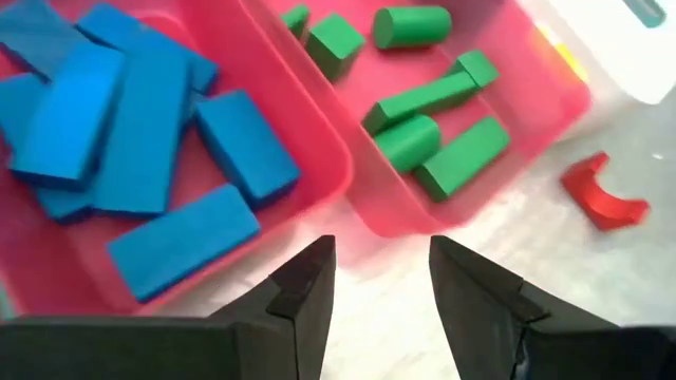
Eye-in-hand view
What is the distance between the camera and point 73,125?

~15.6 cm

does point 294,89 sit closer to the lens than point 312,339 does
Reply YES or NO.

NO

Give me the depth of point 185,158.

~19.7 cm

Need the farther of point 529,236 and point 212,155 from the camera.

point 529,236

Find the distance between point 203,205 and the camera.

~16.4 cm

